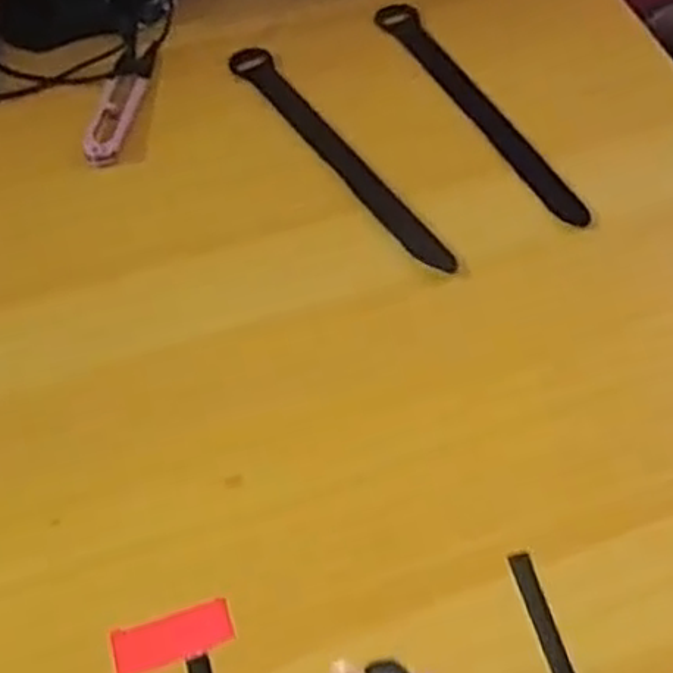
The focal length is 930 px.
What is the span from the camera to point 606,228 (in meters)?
0.505

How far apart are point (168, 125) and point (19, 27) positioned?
13.7 cm

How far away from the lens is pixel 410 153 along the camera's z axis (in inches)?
20.62

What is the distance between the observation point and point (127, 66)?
54.7 cm

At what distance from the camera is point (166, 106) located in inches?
21.00

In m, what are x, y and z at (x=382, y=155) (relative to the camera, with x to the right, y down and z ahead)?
(0.026, -0.104, 0.522)

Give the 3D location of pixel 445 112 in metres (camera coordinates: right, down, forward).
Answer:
(0.064, -0.132, 0.539)

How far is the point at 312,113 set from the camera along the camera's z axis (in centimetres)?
53.6

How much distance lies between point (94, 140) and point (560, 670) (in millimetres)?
356

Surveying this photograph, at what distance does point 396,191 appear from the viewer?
0.512 meters

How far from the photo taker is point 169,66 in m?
0.548

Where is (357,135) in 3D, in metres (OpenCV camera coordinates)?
(0.012, -0.116, 0.530)

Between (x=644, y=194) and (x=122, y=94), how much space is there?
30.2cm

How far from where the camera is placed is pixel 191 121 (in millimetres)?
530

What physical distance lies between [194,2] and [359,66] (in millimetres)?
119

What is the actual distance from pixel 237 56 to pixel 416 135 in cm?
12.3

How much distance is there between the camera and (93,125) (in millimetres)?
524
